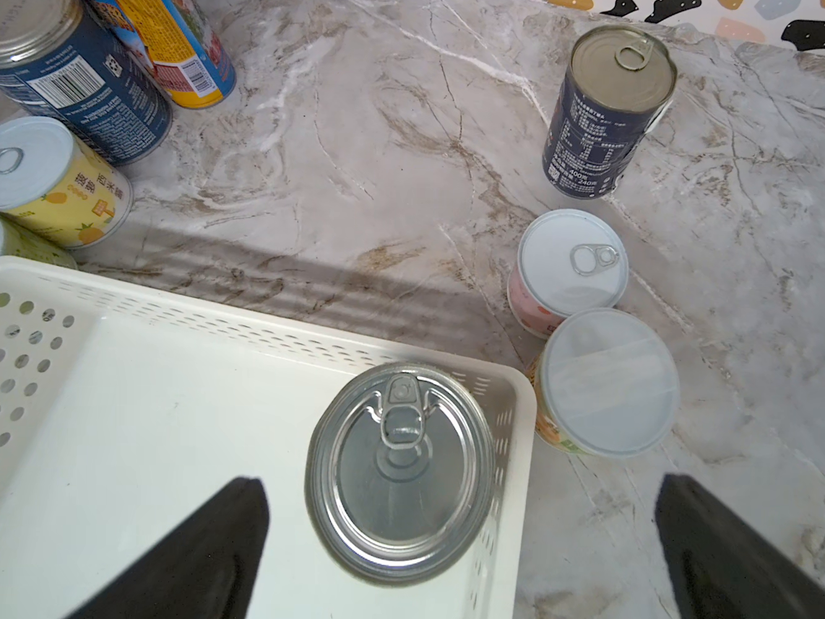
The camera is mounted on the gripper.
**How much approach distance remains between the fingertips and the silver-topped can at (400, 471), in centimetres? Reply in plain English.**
6.7 centimetres along the approach axis.

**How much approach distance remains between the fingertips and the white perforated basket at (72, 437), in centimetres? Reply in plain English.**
14.1 centimetres along the approach axis.

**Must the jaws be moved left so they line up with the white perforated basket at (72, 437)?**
yes

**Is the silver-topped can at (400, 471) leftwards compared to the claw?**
yes

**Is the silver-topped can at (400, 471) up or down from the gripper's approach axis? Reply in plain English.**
To aim directly at the silver-topped can at (400, 471), the end effector must shift, in its own frame, down.

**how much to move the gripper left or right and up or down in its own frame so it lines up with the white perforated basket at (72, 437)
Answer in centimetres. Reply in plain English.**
The gripper should go 27.1 centimetres left and 14.1 centimetres down.

